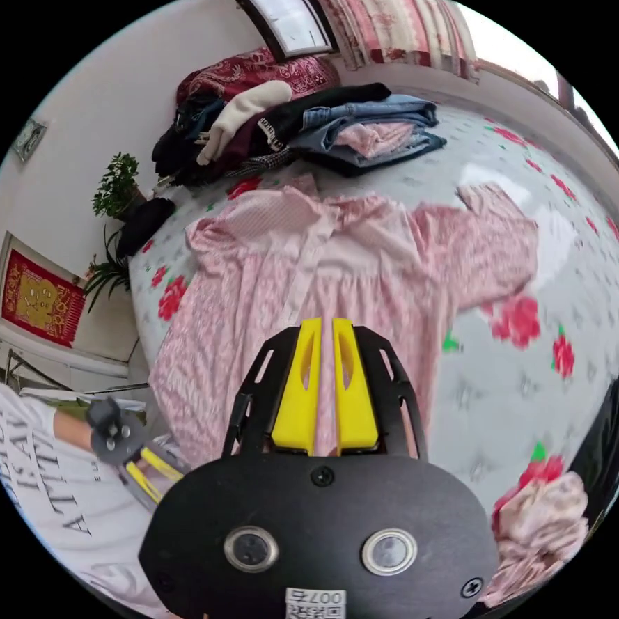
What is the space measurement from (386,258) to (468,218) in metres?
0.218

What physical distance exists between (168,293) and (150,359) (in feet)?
0.585

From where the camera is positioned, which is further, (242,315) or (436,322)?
(242,315)

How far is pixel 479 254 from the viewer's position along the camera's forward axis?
26.4 centimetres

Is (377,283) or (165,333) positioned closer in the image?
(377,283)

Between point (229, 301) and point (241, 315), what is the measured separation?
0.048m

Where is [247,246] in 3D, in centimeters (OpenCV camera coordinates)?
(-12.9, -13.2, 39.0)

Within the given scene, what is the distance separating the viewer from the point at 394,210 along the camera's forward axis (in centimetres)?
30.5

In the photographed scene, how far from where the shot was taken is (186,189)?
743 millimetres

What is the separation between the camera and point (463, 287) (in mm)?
253

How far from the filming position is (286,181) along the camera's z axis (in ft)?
1.592

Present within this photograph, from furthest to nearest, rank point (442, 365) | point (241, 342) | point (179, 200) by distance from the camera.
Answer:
1. point (179, 200)
2. point (241, 342)
3. point (442, 365)

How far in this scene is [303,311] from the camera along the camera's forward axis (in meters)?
0.297

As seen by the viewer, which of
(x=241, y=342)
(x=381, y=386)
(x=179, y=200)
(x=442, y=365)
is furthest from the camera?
(x=179, y=200)

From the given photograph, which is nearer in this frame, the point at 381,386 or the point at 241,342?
the point at 381,386

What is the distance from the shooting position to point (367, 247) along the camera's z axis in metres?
0.300

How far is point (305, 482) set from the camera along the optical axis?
39mm

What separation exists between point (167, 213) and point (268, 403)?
0.951 meters

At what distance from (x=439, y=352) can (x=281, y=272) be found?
10.81 inches

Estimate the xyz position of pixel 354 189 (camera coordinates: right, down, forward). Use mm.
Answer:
(100, -277, 398)

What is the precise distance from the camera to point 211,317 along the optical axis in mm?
350

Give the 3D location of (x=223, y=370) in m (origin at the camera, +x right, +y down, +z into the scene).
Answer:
(-0.144, 0.098, 0.296)

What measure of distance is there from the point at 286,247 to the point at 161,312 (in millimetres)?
371
